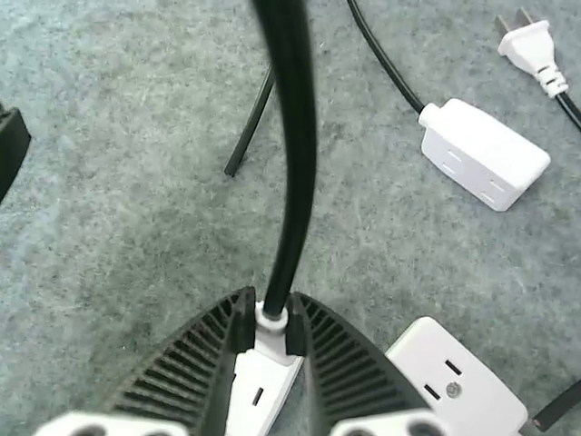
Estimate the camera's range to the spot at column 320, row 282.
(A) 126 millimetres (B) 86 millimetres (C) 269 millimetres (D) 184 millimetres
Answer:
(D)
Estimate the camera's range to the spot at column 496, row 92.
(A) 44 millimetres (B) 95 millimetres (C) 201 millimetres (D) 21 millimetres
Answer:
(C)
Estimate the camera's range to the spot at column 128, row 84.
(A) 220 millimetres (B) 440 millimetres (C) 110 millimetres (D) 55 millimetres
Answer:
(A)
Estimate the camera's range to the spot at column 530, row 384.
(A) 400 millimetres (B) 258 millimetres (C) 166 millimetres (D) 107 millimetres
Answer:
(C)
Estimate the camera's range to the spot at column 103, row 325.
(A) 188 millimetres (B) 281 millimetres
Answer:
(A)
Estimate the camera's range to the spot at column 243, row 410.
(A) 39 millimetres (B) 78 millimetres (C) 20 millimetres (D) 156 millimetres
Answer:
(D)
